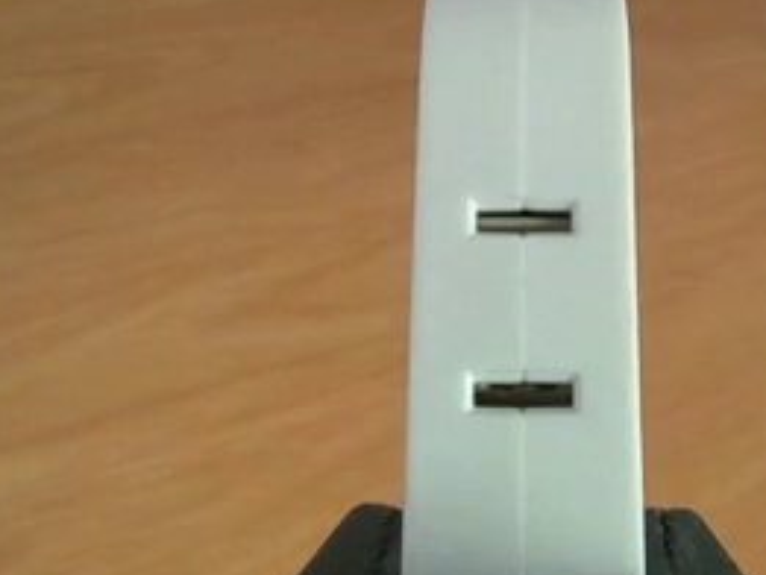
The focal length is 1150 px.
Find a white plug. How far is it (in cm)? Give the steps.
Position in the image: (523, 497)
Edge pixels: (412, 376), (638, 376)
Apparent size = 638 - 412 = 226 px
True size: about 1.6 cm
Depth = focal length * true size / apparent size = 1150 * 1.6 / 226 = 8.1 cm
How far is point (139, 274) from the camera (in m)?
0.398
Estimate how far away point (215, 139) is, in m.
0.450
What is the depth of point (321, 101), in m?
0.487
